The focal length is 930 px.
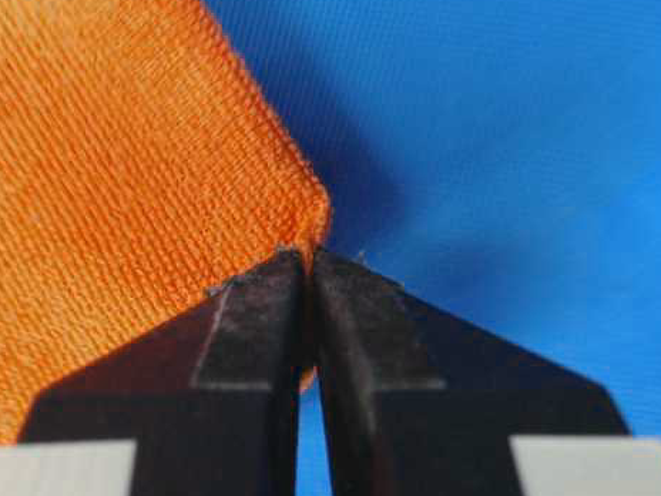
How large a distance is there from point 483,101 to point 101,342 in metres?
0.08

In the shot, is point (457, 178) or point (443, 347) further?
point (457, 178)

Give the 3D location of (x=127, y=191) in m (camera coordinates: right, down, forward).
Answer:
(-0.037, -0.010, 0.169)

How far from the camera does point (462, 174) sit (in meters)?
0.17

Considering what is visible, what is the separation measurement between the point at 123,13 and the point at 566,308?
99 millimetres

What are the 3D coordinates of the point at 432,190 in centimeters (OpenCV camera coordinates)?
(1.9, -1.1, 17.5)

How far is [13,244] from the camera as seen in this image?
16.8cm

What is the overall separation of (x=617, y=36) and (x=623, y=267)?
0.141 ft

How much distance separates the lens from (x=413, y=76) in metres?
0.17

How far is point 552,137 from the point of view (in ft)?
0.57

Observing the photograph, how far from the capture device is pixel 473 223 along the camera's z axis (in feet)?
0.58

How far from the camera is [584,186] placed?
0.577 ft

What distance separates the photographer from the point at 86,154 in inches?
6.64

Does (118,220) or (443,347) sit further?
(118,220)

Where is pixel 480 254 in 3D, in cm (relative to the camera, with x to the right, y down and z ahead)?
(2.8, 0.1, 17.6)

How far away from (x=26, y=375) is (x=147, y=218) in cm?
3.7

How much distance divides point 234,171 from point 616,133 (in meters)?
0.07

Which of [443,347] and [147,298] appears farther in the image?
[147,298]

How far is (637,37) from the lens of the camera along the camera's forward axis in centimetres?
17.5

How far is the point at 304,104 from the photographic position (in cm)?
17.2
